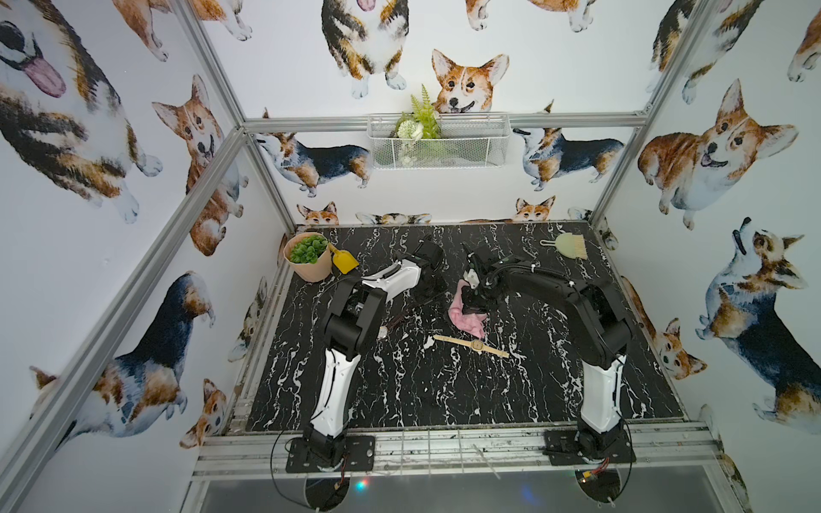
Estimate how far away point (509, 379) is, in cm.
86.6
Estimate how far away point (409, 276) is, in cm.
71.3
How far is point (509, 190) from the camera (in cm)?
117.7
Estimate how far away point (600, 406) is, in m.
0.61
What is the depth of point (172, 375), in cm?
67.7
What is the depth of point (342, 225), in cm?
127.0
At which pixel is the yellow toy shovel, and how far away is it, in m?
(345, 263), 1.118 m
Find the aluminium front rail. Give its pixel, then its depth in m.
(251, 453), 0.770 m
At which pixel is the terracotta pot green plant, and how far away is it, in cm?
(309, 255), 96.6 cm
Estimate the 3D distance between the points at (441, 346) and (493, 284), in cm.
29.6
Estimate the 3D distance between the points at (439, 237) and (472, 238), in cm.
12.3
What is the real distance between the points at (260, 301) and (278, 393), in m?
0.33
